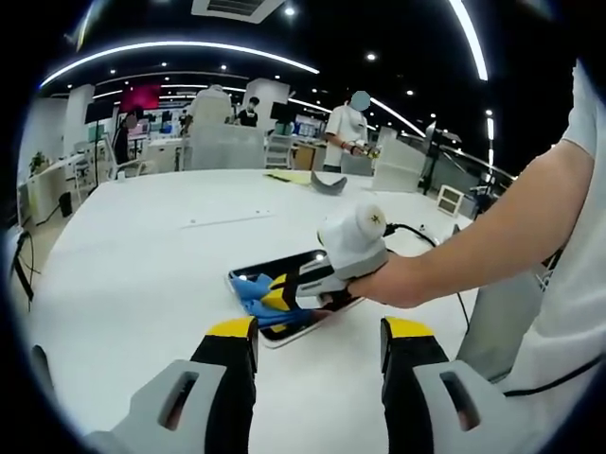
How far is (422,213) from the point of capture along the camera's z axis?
105.1cm

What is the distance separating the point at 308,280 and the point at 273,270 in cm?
12.5

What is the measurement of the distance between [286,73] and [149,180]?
5.59 m

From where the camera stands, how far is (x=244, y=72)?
4161mm

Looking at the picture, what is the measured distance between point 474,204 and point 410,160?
363.2cm

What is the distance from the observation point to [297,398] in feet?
0.56

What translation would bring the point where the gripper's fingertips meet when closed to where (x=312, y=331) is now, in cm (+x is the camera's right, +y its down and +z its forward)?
(-0.2, 9.5, 14.5)

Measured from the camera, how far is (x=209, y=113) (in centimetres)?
162.2

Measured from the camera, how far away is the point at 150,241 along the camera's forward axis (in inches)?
13.24

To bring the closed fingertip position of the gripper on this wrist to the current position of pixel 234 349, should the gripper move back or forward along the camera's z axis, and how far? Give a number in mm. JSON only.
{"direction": "back", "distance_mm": 51}

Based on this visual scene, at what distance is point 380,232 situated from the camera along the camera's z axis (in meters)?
0.20

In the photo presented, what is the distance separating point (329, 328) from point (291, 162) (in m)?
3.49

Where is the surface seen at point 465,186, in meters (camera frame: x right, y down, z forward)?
(4.441, -1.355, 4.624)

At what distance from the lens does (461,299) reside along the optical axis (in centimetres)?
38.6

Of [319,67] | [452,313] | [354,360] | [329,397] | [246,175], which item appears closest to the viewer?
[329,397]

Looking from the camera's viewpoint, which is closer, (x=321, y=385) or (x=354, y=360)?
(x=321, y=385)

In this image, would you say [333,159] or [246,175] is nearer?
[246,175]

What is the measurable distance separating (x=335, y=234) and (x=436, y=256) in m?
0.12

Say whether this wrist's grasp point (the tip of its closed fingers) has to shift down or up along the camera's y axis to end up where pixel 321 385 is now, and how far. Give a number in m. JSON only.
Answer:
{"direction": "down", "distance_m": 0.137}

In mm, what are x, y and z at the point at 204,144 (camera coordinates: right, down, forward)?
(-615, -485, 900)

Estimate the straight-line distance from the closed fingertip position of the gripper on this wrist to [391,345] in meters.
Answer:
0.06

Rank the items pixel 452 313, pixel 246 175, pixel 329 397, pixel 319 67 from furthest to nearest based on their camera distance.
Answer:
pixel 319 67 > pixel 246 175 > pixel 452 313 > pixel 329 397

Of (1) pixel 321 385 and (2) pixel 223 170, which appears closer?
(1) pixel 321 385

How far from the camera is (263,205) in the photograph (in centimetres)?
64.0

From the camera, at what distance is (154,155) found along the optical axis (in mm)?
1717

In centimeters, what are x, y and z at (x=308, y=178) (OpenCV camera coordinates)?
(-4.4, -31.1, 112.6)

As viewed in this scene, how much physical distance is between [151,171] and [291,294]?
8.575 ft
